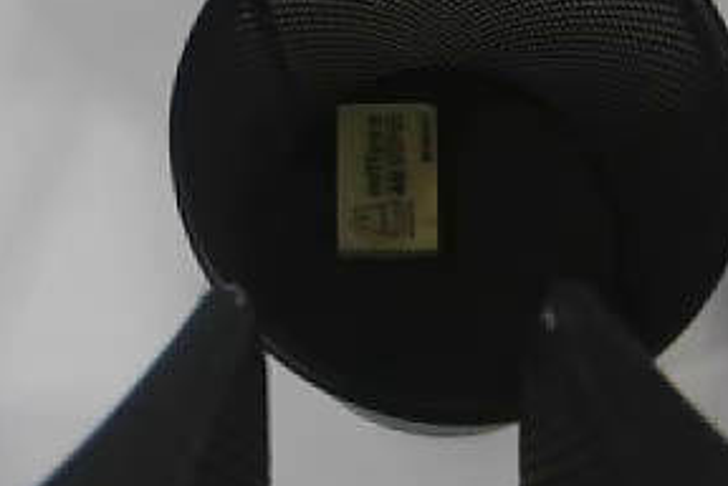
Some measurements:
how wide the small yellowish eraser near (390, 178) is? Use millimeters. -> 21 millimeters
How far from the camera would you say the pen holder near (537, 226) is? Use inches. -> 10.6 inches
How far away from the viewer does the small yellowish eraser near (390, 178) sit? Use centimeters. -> 26.3 centimeters
